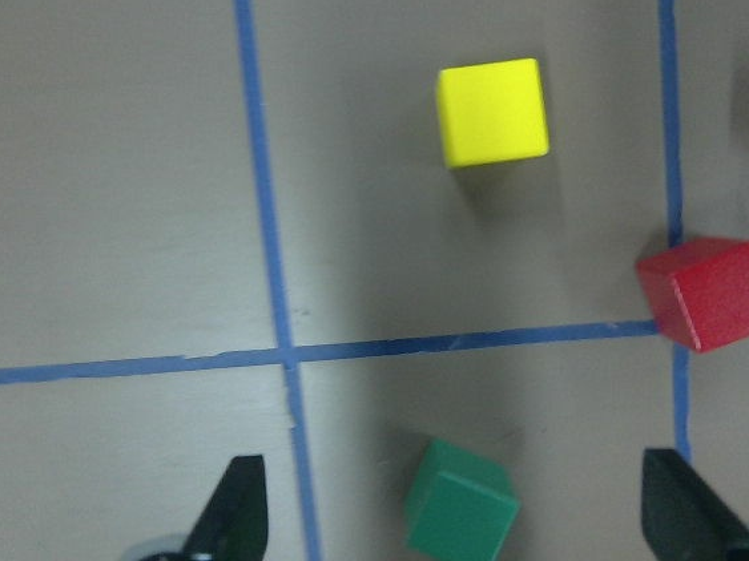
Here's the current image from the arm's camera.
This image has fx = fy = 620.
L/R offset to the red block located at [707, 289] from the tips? Right 16.7 cm.
